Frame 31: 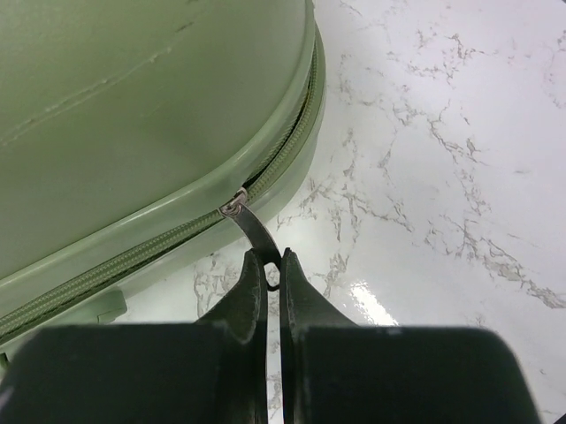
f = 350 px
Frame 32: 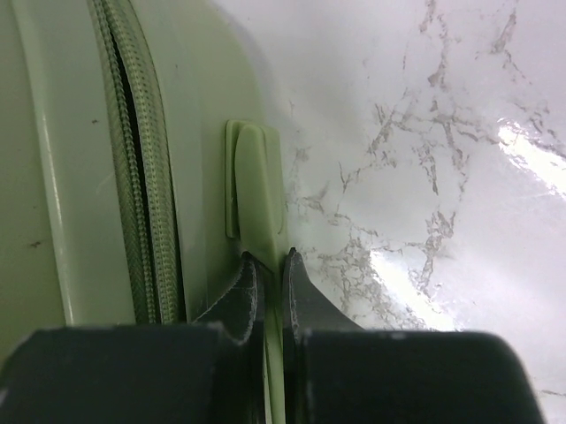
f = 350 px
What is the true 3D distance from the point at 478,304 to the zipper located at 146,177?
167 mm

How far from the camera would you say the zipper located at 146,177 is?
103 mm

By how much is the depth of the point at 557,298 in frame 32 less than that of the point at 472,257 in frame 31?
88 mm

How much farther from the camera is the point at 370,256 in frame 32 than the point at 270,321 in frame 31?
100 mm

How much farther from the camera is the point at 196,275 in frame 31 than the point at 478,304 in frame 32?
90 mm

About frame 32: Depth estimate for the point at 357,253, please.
196 mm

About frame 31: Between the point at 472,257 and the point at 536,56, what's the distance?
175 mm

